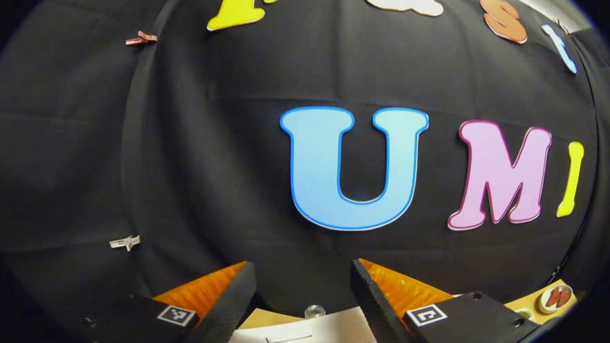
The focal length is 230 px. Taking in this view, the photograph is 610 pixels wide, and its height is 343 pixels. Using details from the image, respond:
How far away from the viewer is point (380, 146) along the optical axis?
0.450 m

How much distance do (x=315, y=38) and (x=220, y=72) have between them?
0.255 m

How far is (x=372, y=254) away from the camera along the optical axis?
468mm

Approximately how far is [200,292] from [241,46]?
0.579 metres

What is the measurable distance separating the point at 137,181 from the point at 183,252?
0.280 m

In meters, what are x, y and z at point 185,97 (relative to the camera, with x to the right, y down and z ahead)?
(-0.320, -0.220, 0.497)

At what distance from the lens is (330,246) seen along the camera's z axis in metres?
0.482

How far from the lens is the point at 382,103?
0.438 metres

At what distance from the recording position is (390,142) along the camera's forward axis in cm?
44.3

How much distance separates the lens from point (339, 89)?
17.62 inches

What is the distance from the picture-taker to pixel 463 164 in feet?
1.371

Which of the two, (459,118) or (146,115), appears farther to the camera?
(146,115)

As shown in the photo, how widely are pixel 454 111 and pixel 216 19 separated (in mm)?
697

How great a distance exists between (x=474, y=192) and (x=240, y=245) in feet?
1.940

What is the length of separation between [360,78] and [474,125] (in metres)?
0.298

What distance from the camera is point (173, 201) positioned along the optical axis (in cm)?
53.7

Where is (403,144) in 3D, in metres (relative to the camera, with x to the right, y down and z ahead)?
(0.212, -0.064, 0.439)

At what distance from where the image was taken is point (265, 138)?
48.4cm

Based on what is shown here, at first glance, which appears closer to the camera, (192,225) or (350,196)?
(350,196)

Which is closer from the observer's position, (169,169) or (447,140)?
(447,140)

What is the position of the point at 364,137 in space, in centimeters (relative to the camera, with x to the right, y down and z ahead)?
(12.7, -8.2, 45.2)
